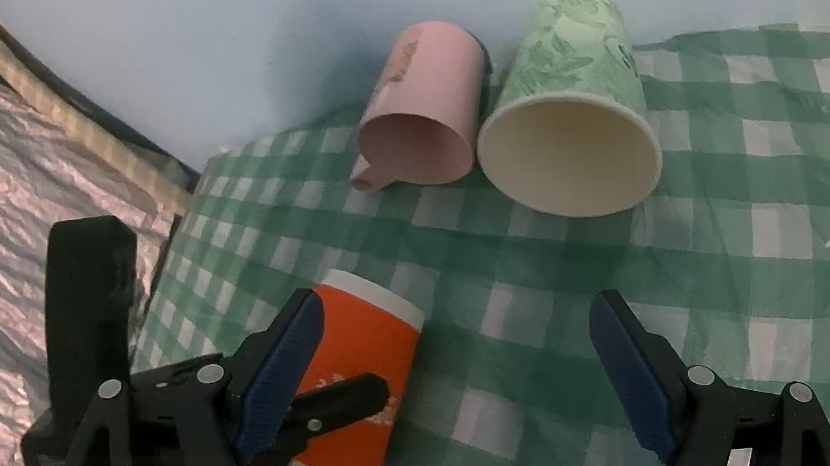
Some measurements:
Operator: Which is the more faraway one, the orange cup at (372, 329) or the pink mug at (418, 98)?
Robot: the pink mug
